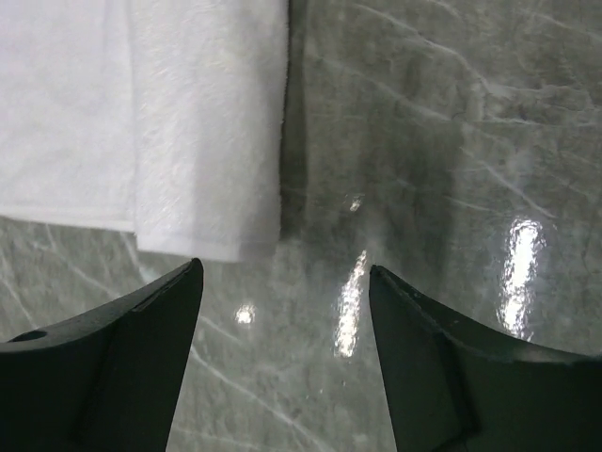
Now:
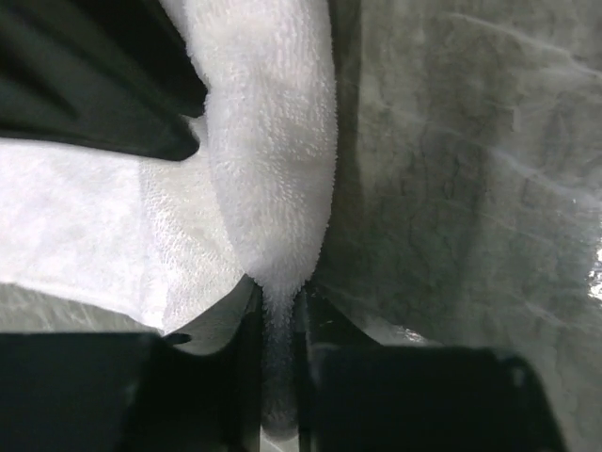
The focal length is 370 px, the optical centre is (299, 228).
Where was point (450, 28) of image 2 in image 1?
[358, 13]
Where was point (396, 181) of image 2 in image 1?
[324, 105]
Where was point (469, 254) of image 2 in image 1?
[366, 150]
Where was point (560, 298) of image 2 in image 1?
[415, 173]
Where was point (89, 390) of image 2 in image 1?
on the gripper
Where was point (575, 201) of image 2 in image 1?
[421, 112]
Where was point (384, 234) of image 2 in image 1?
[314, 141]
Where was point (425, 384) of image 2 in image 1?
on the gripper
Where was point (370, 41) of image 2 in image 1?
[312, 17]
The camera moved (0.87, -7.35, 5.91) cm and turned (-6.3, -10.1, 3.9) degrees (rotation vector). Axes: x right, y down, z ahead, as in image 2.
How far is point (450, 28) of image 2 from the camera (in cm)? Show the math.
Match in image 1: (358, 13)
Lens distortion: small
Corrected for the turn = (358, 13) rotated by (6.3, 10.1, -3.9) degrees = (417, -63)
Shift in y = -63 − 28 = -91 px
Pixels from centre = -63 − 228 = -291 px
Depth = (focal length × move down − pixels from centre × move ahead) ÷ shift = (370 × (-7.35) − (-291) × 5.91) ÷ (-91) = (-2719.5 − (-1719.81)) ÷ (-91) = -999.69 ÷ (-91) = 11.0 cm
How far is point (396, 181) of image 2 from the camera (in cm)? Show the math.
Match in image 1: (324, 105)
Lens distortion: small
Corrected for the turn = (324, 105) rotated by (6.3, 10.1, -3.9) degrees = (383, 50)
Shift in y = 50 − 181 = -131 px
Pixels from centre = 50 − 228 = -178 px
Depth = (focal length × move down − pixels from centre × move ahead) ÷ shift = (370 × (-7.35) − (-178) × 5.91) ÷ (-131) = (-2719.5 − (-1051.98)) ÷ (-131) = -1667.52 ÷ (-131) = 12.7 cm
